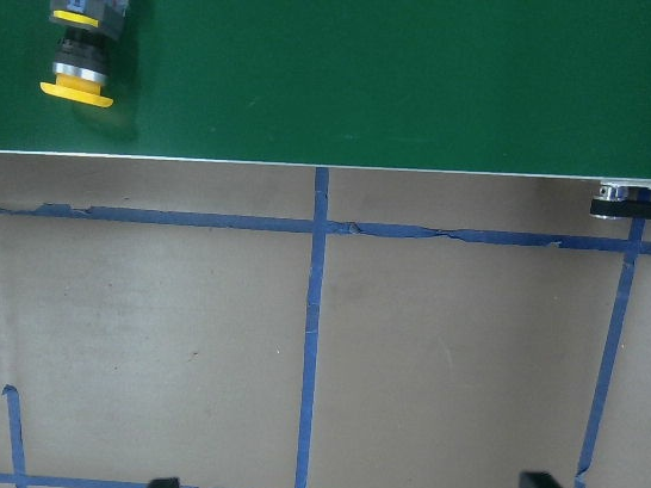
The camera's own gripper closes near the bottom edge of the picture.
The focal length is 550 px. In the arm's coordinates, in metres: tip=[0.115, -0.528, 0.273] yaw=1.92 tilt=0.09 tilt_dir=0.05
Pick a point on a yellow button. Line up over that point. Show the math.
Yellow button: pixel (81, 59)
Spot straight below the gripper: (330, 289)
Error right in the image: about -0.141 m
Error up in the image: about 0.156 m
Image right, in the arm's axes = (cos(yaw), sin(yaw)) = (cos(1.92), sin(1.92)) = (-0.342, 0.940)
Image up, in the arm's axes = (-sin(yaw), cos(yaw)) = (-0.940, -0.342)
Move = error right * image right + error up * image up = -0.141 * (-0.342, 0.940) + 0.156 * (-0.940, -0.342) = (-0.098, -0.186) m
Goal = tip + move = (0.115, -0.528) + (-0.098, -0.186) = (0.017, -0.714) m
Distance to move = sqrt((-0.098)^2 + (-0.186)^2) = 0.210 m
Lined up to begin with (within 0.02 m)? 0.210 >= 0.02, so no
